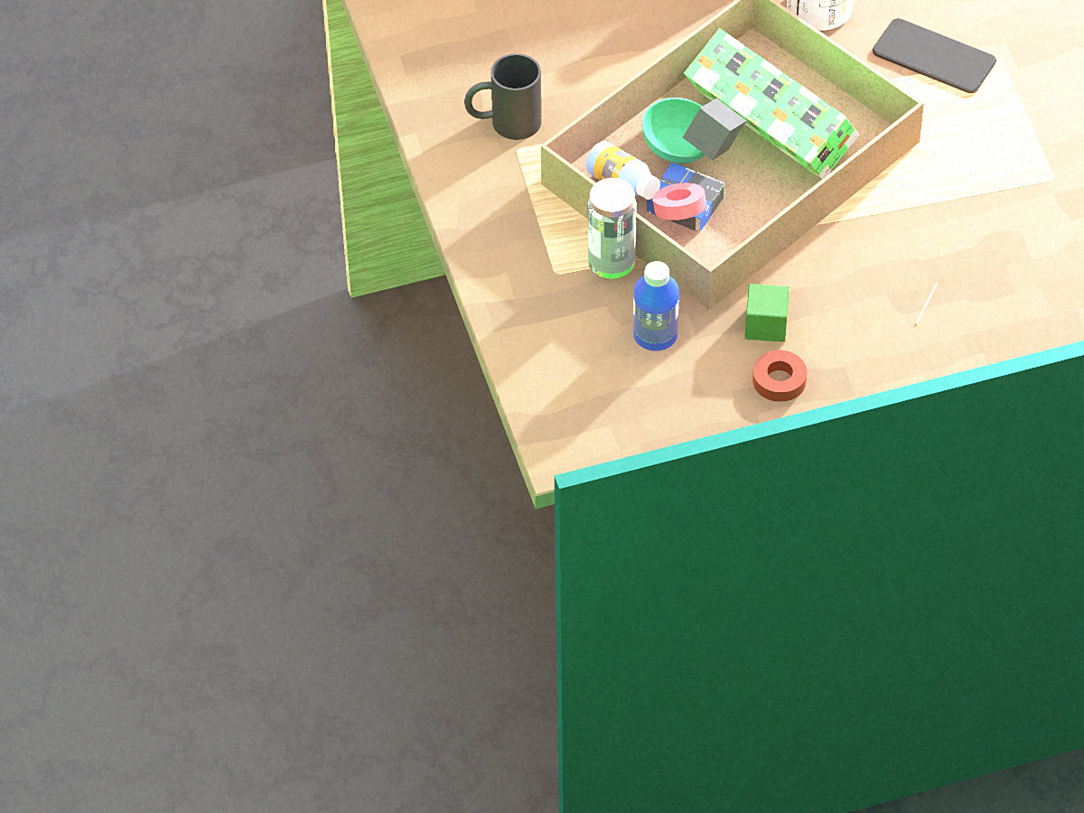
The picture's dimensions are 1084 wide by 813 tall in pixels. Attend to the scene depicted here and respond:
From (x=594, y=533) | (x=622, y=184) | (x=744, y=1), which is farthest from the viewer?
(x=744, y=1)

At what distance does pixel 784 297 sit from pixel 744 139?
31.4 cm

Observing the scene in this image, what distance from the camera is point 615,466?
13.192ft

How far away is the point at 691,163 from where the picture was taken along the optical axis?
4.557 m

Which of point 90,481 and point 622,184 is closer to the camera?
point 622,184

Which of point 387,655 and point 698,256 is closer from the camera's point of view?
point 698,256

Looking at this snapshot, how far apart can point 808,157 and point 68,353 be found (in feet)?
4.481

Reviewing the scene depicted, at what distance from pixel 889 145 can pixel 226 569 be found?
1197 mm

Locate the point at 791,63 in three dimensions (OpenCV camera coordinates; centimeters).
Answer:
(33.3, -45.7, 466.4)

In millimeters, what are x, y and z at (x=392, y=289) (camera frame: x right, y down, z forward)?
(-230, -180, 5374)

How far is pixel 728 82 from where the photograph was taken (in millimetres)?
4544

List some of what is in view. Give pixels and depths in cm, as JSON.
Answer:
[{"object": "bottle", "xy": [656, 308], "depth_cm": 430.4}, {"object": "phone", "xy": [934, 55], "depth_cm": 466.3}]

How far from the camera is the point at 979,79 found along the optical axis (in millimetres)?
4636

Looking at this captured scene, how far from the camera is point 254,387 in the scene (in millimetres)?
5260

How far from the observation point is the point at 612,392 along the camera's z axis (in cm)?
433.0

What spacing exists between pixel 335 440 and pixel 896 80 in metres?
1.067

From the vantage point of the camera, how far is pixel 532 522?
5100mm

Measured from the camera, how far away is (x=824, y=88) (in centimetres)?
463.5
